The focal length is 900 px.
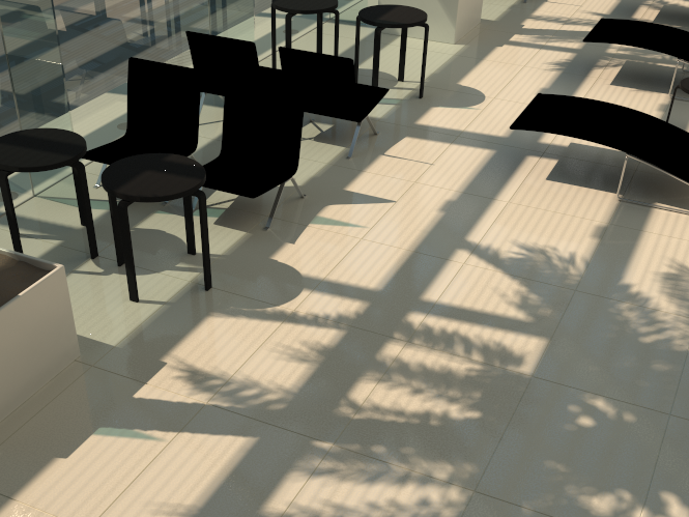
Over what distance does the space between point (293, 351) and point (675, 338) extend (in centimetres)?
249

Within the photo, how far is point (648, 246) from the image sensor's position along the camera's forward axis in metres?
7.06

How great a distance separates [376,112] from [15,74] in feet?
11.9

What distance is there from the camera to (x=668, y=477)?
4790mm

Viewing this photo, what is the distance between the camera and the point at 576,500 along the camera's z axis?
4607 millimetres

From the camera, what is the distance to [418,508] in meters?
4.52

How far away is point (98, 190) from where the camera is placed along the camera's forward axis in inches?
300

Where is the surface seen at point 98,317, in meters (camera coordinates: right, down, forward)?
(-1.63, 0.39, 5.96)

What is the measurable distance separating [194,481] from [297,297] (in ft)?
6.29

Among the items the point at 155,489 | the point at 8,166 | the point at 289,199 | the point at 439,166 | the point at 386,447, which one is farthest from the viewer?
the point at 439,166

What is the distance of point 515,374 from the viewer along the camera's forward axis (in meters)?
5.56

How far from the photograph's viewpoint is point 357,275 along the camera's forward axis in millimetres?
6553

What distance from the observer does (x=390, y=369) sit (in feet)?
18.3

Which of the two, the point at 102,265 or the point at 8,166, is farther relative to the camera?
the point at 102,265

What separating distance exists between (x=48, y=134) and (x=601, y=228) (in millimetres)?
4235

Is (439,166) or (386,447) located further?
(439,166)

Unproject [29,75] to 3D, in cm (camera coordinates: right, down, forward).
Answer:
(-234, -134, 693)

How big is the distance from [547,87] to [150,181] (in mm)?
5471

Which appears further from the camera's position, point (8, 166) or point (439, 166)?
point (439, 166)

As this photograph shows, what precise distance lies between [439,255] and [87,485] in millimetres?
3282

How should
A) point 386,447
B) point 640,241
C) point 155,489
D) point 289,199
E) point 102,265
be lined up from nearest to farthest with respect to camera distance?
point 155,489
point 386,447
point 102,265
point 640,241
point 289,199

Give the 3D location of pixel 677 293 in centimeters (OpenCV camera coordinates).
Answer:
(233, 26, 646)

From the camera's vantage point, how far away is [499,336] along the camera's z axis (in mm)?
5923
